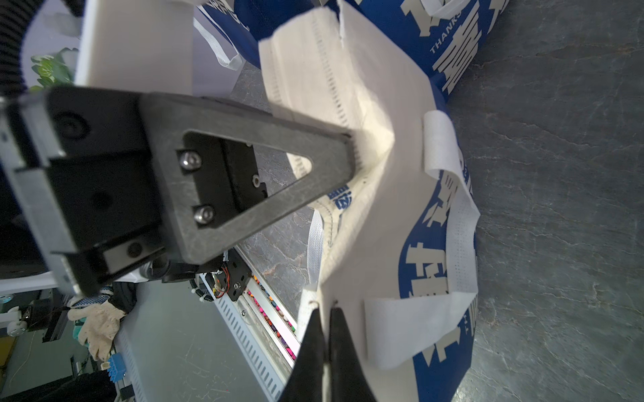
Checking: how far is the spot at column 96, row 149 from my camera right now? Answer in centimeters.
About 7cm.

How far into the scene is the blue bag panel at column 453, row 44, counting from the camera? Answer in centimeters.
About 23cm.

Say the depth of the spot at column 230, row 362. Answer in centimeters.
About 45cm.

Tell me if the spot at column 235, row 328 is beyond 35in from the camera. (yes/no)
No.

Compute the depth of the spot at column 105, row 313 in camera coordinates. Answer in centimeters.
About 70cm.

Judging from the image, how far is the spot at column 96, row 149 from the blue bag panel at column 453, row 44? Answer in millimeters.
About 293mm.

